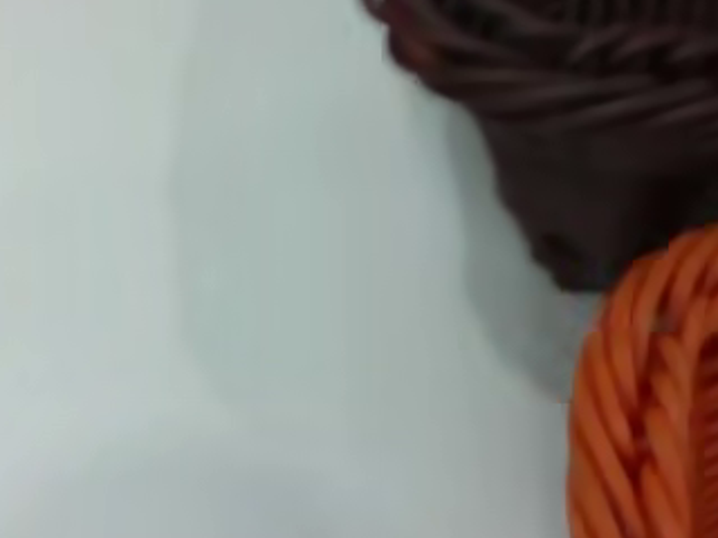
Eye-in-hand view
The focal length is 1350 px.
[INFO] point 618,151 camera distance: 20.5 cm
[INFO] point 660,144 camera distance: 20.2 cm
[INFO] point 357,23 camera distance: 32.7 cm
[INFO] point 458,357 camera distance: 28.4 cm
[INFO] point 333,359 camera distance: 28.2 cm
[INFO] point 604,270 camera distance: 27.5 cm
